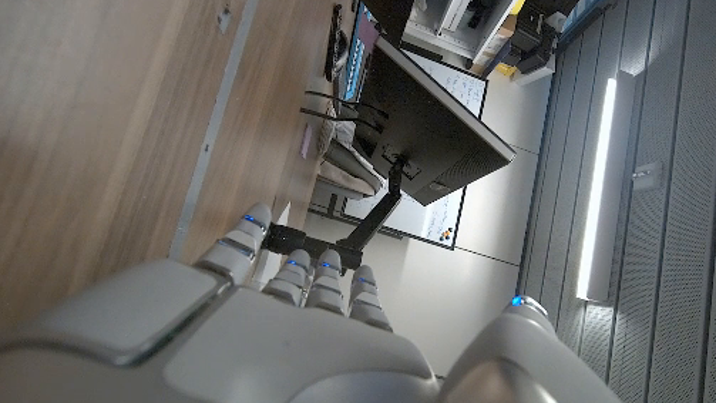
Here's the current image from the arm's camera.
Q: Work out whether the spot at pixel (x=191, y=63) or the spot at pixel (x=582, y=29) is the more distant one.
A: spot at pixel (x=582, y=29)
Q: Give the depth of the spot at pixel (x=564, y=54) relative to the camera. I need it in inches. Roughly is fine.
A: 103
Q: How long would a straight line from the spot at pixel (x=40, y=111) to the spot at pixel (x=461, y=158) be (inches)? Roughly is fine.
A: 29
Q: Give me the depth of the spot at pixel (x=40, y=111). I need it in inches. Roughly is fine.
A: 5
